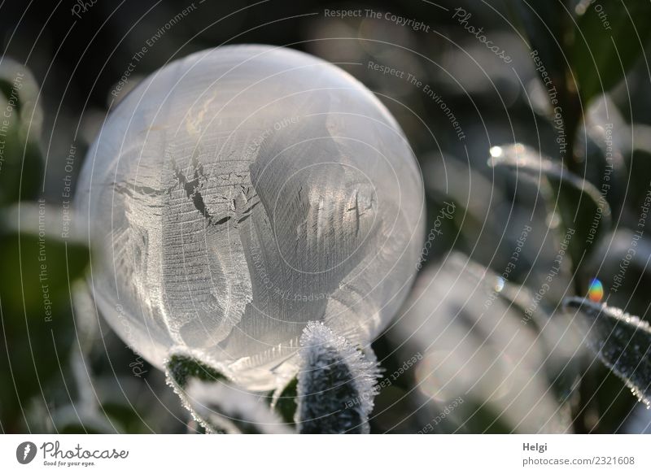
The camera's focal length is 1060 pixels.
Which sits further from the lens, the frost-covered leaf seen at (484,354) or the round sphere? The frost-covered leaf.
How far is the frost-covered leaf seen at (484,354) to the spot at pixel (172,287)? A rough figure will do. Around 3 inches.
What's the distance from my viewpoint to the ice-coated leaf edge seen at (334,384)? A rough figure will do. Around 7 inches.
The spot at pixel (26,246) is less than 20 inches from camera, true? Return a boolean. True
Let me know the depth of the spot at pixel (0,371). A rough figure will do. Around 8 inches.
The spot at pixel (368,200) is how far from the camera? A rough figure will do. Around 8 inches.
